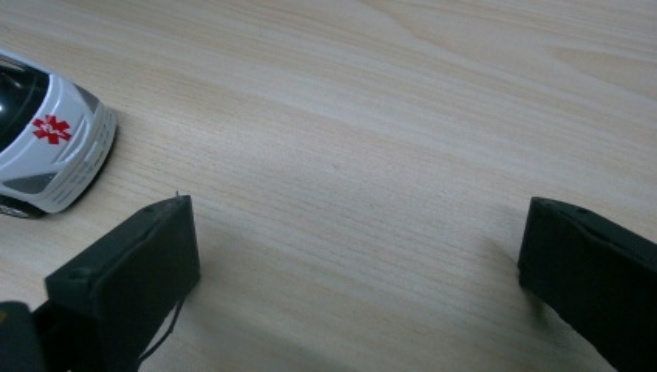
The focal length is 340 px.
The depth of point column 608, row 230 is 7cm.
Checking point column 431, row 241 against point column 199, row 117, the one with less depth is point column 431, row 241.
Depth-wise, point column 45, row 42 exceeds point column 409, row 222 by 4cm.
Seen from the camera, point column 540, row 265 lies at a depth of 8cm.
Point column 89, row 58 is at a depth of 14cm.
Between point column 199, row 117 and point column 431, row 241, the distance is 9cm.
